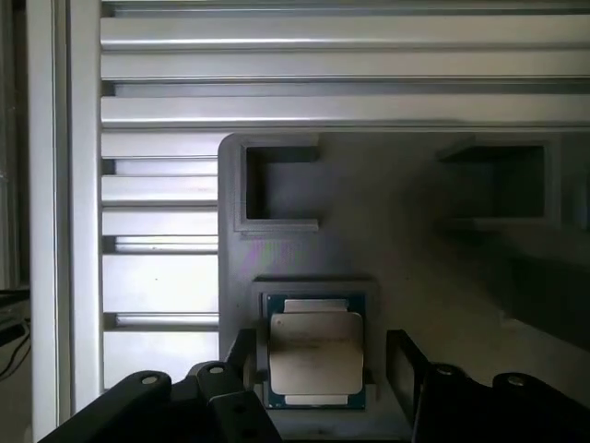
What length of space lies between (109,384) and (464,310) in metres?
0.183

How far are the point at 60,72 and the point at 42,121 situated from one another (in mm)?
27

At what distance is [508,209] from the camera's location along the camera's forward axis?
0.531 ft

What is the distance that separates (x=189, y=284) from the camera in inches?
7.24

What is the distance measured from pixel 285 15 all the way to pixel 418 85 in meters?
0.076

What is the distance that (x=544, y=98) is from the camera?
18.0 cm

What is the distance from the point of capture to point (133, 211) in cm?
18.4

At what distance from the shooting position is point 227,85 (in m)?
0.183

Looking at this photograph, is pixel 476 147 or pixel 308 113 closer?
pixel 476 147

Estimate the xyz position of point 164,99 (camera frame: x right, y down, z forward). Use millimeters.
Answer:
(-65, -64, 182)

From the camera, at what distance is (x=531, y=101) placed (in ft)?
0.590

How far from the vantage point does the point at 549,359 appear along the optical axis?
177 millimetres

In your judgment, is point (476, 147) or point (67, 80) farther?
point (67, 80)

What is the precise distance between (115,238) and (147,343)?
0.056 metres

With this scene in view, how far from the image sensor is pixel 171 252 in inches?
7.26

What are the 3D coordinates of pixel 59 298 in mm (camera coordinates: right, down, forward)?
(-120, 37, 184)
